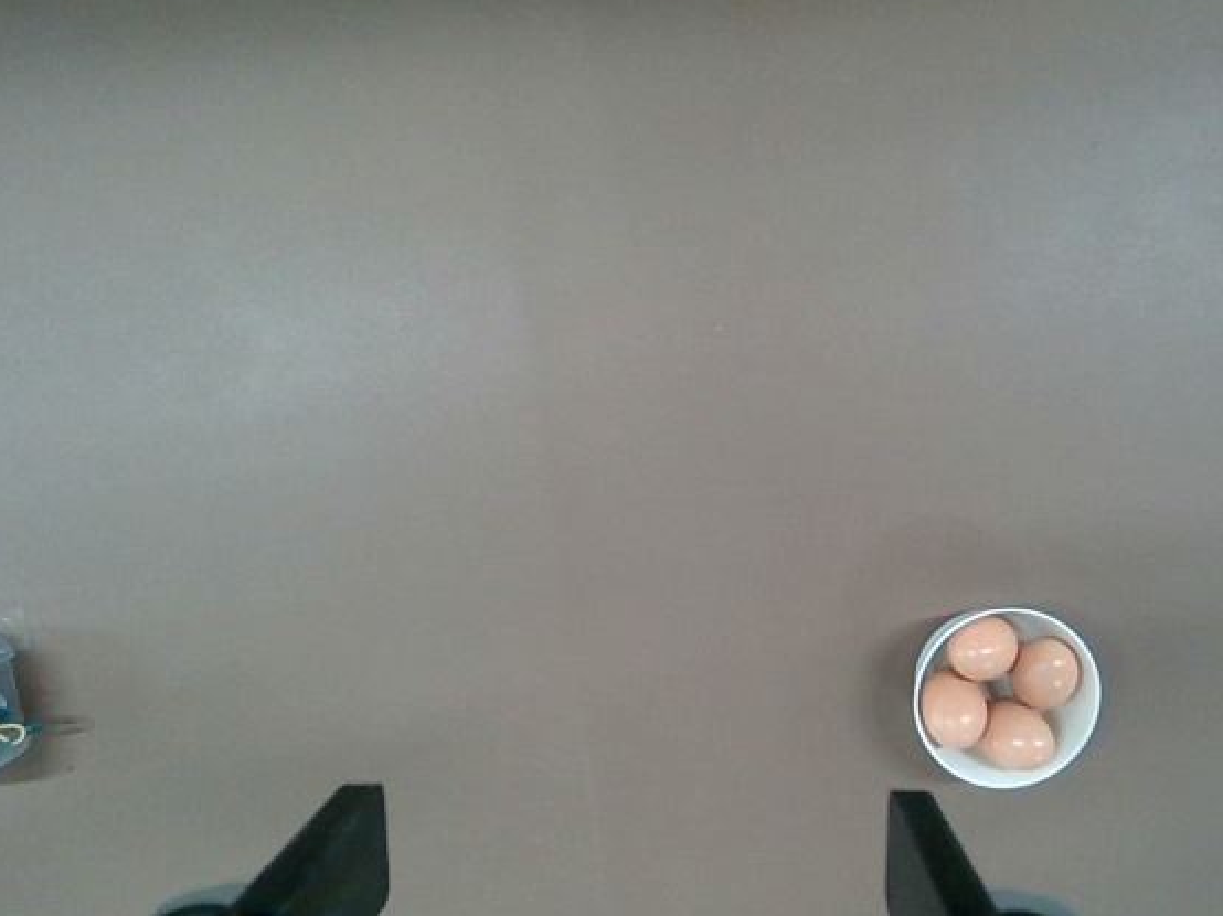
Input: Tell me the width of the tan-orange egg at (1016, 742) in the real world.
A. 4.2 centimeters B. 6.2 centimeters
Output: A
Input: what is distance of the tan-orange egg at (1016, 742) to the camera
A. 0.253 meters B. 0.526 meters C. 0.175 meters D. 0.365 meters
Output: B
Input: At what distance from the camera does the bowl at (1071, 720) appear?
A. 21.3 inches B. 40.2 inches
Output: A
